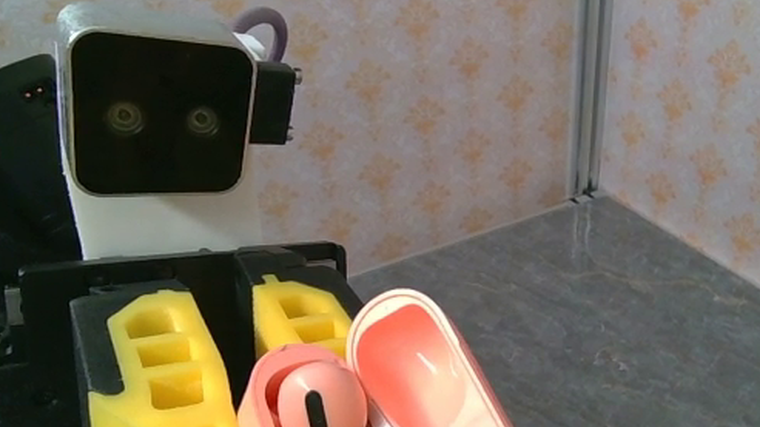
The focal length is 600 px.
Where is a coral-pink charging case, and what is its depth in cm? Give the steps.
Location: (413, 363)
Opposite edges: (388, 421), (478, 367)
Apparent size = sqrt((478 - 388)^2 + (421 - 367)^2) = 105 px
True size ≈ 1.9 cm
Depth = focal length * true size / apparent size = 600 * 1.9 / 105 = 10.9 cm
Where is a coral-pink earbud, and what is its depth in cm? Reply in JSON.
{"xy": [321, 404], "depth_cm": 10.3}
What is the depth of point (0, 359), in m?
0.15
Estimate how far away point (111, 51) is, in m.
0.14
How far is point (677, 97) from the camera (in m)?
0.76
